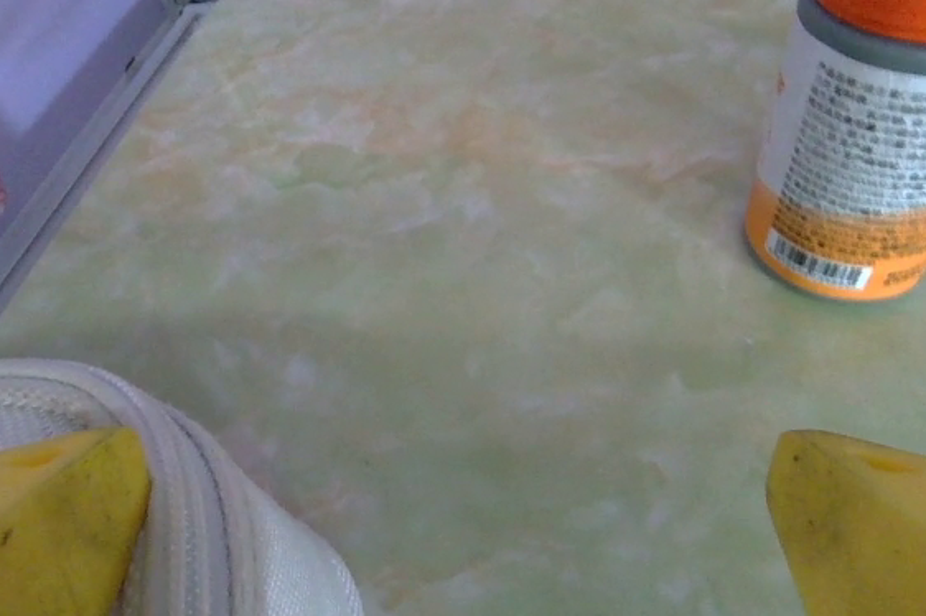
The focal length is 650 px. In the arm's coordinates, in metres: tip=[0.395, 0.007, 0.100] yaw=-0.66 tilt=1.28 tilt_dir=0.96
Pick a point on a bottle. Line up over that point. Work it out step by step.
Bottle: at (885, 89)
Spot straight below the gripper: (511, 588)
Offset right in the picture: about 0.091 m
Offset up in the picture: about 0.073 m
Picture right, in the arm's axes = (cos(yaw), sin(yaw)) = (cos(-0.66), sin(-0.66)) = (0.790, -0.613)
Picture up, in the arm's axes = (-sin(yaw), cos(yaw)) = (0.613, 0.790)
Move = offset right * picture right + offset up * picture up = 0.091 * (0.790, -0.613) + 0.073 * (0.613, 0.790) = (0.117, 0.002) m
Target = tip + move = (0.395, 0.007) + (0.117, 0.002) = (0.512, 0.009) m
Distance to move = sqrt(0.117^2 + 0.002^2) = 0.117 m
Lined up before moving (within 0.02 m)? 0.117 >= 0.02, so no
